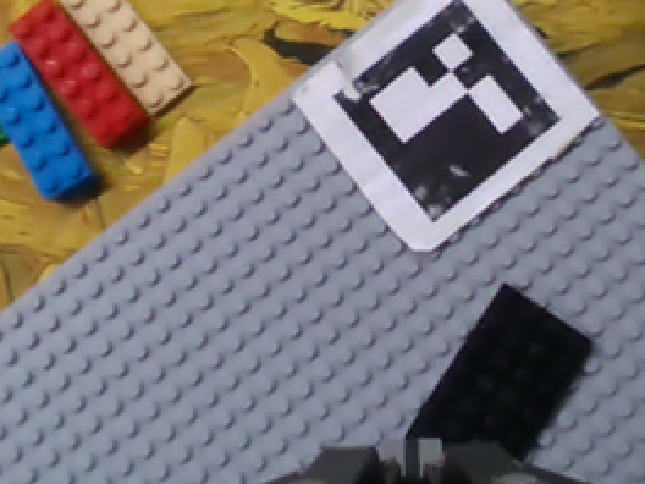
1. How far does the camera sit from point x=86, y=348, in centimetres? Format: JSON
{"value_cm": 34.6}
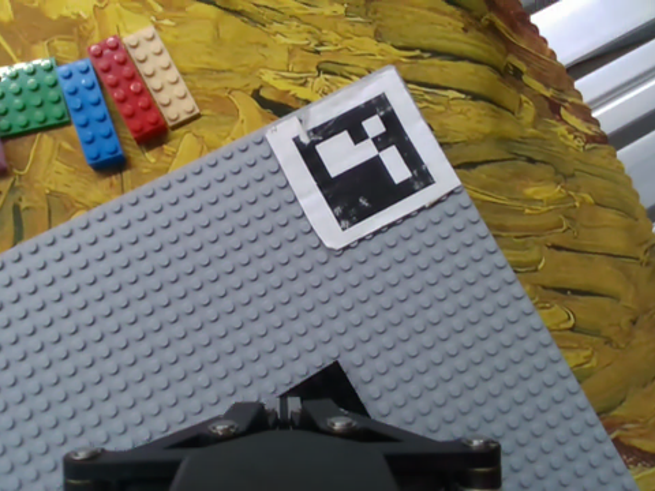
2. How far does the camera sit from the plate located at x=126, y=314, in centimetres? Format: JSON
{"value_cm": 26.3}
